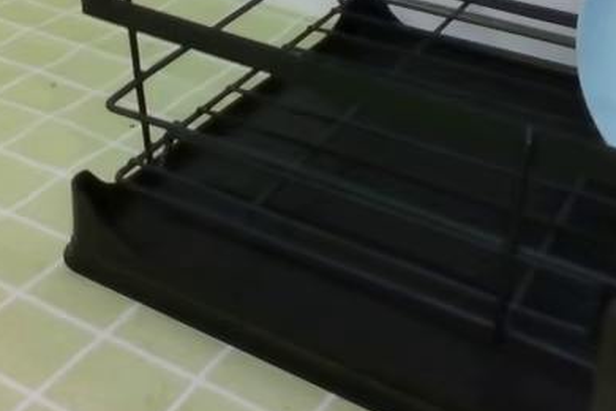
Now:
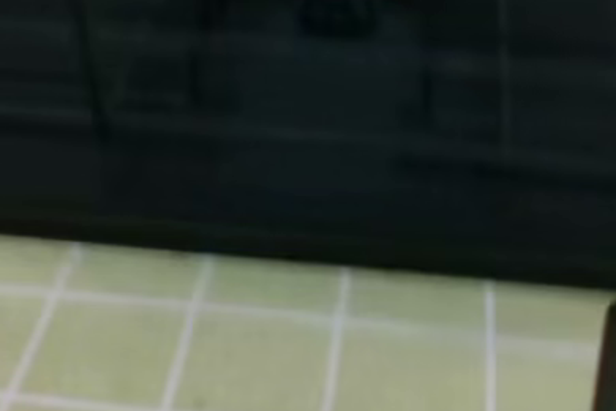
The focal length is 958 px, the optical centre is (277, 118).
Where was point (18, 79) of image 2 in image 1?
[410, 259]
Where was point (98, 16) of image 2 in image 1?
[491, 215]
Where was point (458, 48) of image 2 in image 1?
out of view
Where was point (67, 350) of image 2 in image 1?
out of view
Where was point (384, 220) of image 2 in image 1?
out of view
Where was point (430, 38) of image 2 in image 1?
out of view
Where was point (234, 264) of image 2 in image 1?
out of view
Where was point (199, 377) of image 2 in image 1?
out of view
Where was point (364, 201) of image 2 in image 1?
out of view
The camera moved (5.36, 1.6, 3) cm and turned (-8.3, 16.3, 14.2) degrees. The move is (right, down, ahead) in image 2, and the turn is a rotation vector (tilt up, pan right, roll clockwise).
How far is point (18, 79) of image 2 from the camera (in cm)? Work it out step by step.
Same point in image 1: (410, 259)
Lens distortion: small
Without the rotation = (410, 259) rotated by (8.3, -16.3, -14.2) degrees = (151, 117)
Parallax in x = 151 - 18 = 133 px
Pixels from centre = 151 - 277 = -126 px
Depth = (focal length * move right - pixels from centre * move ahead) / parallax = (958 * 5.36 - (-126) * 3) / 133 = (5134.88 - (-378)) / 133 = 5512.88 / 133 = 41.5 cm
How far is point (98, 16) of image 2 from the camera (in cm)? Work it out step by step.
Same point in image 1: (491, 215)
Lens distortion: small
Without the rotation = (491, 215) rotated by (8.3, -16.3, -14.2) degrees = (217, 55)
Parallax in x = 217 - 98 = 119 px
Pixels from centre = 217 - 277 = -60 px
Depth = (focal length * move right - pixels from centre * move ahead) / parallax = (958 * 5.36 - (-60) * 3) / 119 = (5134.88 - (-180)) / 119 = 5314.88 / 119 = 44.7 cm
